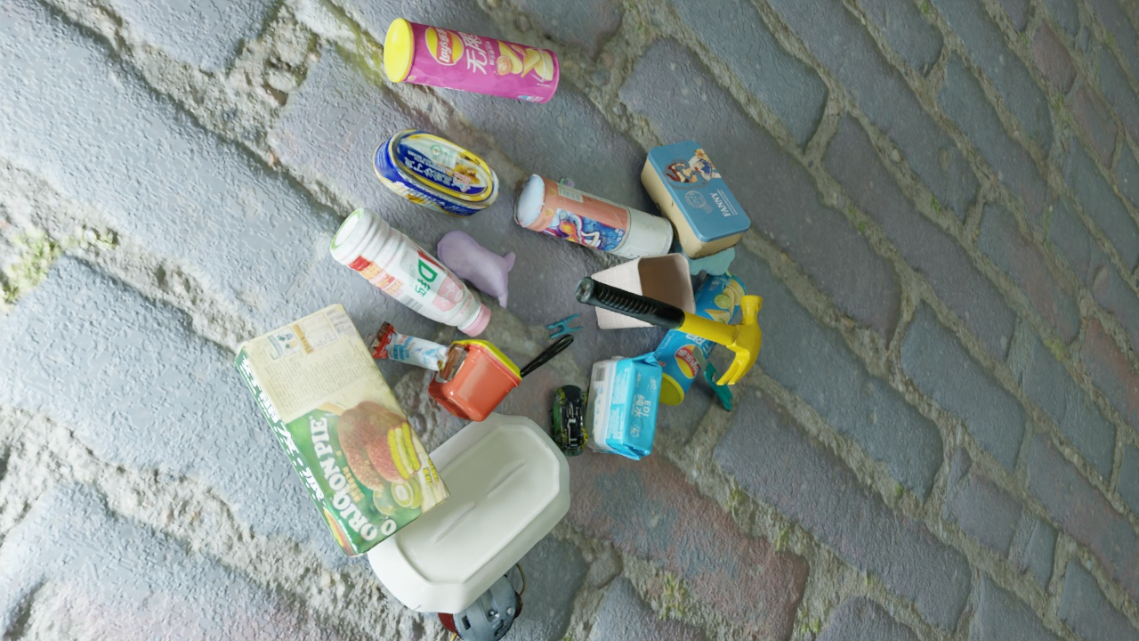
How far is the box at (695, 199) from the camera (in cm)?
114.1
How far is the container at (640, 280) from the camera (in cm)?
109.2
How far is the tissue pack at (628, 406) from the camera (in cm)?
107.1
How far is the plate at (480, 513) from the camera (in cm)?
93.4
